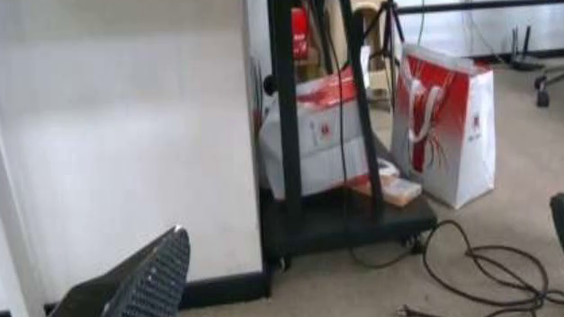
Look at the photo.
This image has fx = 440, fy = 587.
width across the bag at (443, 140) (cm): 30.2
